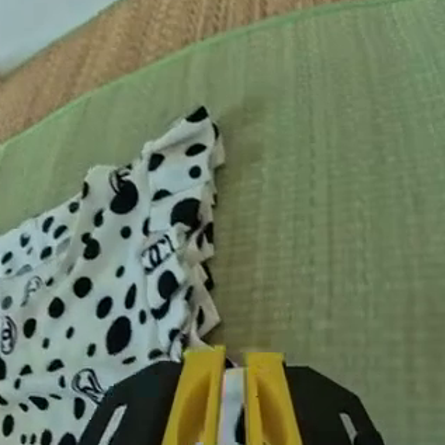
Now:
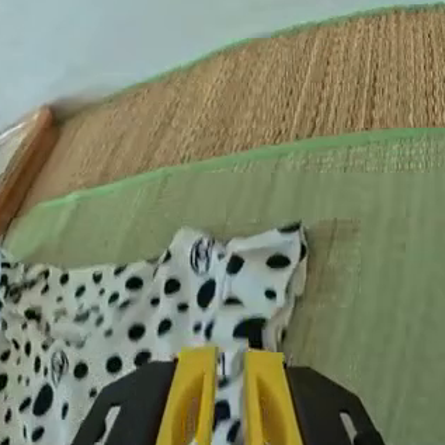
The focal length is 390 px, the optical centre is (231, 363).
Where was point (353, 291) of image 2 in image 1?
[271, 135]
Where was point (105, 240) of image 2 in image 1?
[36, 172]
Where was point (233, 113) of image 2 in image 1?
[141, 40]
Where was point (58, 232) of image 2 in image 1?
out of view
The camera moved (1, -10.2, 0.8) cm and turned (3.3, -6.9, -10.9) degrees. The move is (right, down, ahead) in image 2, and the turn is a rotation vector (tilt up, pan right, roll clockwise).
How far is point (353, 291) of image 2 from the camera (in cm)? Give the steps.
Same point in image 1: (271, 135)
Lens distortion: too large to triangulate
Estimated depth ≈ 27.7 cm
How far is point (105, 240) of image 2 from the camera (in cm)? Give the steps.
Same point in image 1: (36, 172)
Lens distortion: too large to triangulate
Estimated depth ≈ 45.8 cm
